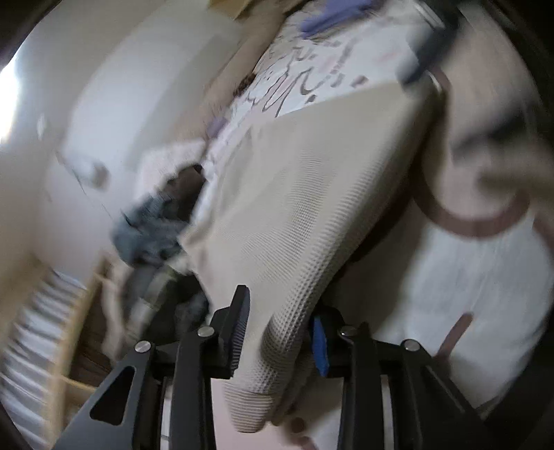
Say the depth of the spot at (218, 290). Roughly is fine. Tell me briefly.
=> 8 inches.
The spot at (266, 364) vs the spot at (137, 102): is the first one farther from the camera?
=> no
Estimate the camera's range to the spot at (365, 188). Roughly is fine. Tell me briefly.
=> 4 inches from the camera.
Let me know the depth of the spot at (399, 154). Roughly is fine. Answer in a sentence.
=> It's roughly 4 inches from the lens.
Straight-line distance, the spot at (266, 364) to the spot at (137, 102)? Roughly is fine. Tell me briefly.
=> ~59 inches
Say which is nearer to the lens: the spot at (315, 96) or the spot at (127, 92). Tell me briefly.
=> Should be the spot at (315, 96).
